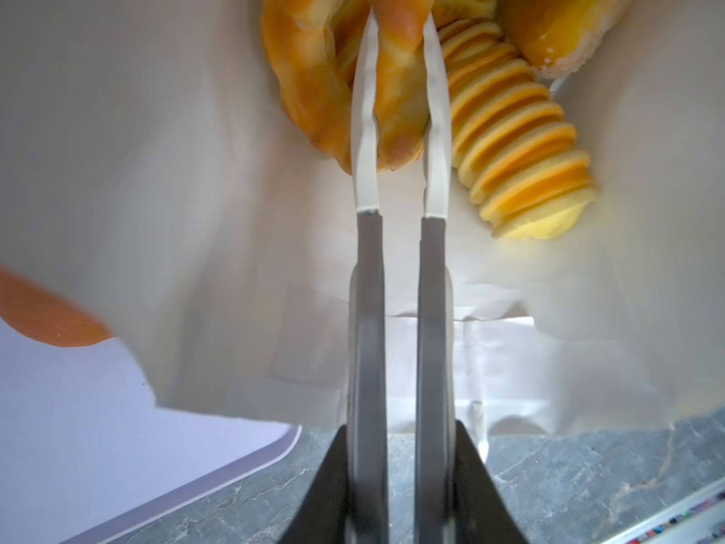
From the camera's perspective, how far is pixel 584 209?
0.497 ft

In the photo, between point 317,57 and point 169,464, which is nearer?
point 317,57

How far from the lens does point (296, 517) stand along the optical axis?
2.61 inches

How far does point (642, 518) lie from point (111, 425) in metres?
0.458

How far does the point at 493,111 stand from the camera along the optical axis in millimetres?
158

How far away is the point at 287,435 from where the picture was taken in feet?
0.853

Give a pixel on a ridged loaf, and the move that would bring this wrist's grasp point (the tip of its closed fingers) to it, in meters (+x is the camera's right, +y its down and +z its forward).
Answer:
(513, 146), offset (0.070, -0.111, 0.057)

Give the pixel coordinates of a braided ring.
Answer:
(311, 94)

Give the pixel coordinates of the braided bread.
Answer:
[396, 94]

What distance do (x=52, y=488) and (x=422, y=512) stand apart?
0.343m

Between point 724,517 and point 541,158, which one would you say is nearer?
point 541,158

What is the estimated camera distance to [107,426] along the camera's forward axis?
265 mm

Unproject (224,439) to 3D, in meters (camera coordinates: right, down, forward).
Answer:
(-0.109, 0.126, 0.261)

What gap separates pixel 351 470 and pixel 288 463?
0.758 feet

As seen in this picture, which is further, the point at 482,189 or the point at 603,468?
the point at 603,468

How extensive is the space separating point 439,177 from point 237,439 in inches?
10.36

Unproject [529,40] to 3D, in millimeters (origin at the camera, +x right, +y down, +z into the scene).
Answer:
(88, -114, 150)

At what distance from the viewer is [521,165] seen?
153 mm

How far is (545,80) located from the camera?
0.547 ft

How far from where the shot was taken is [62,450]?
0.267 meters

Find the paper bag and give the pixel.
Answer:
(141, 188)
